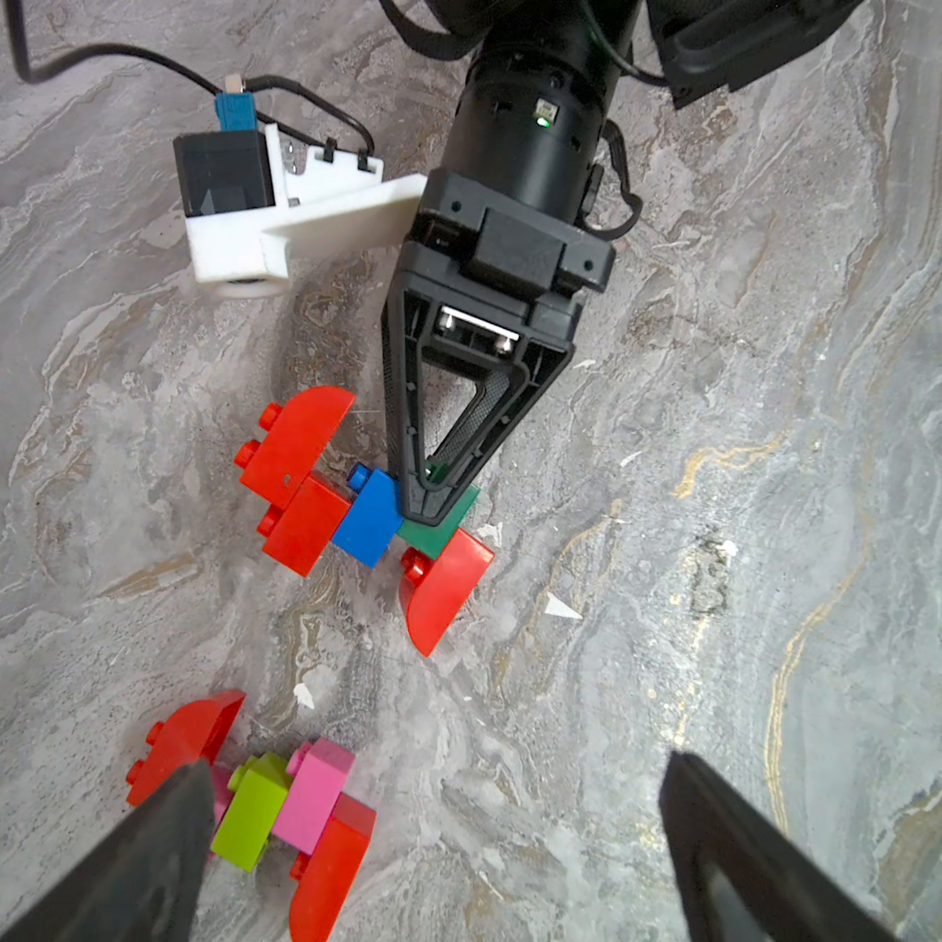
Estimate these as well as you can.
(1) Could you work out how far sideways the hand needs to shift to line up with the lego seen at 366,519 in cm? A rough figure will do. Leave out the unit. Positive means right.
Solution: -3
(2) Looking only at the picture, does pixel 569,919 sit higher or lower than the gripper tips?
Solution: lower
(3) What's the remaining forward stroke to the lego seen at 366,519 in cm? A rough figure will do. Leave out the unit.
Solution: 11
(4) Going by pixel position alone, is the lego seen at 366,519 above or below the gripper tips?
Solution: above
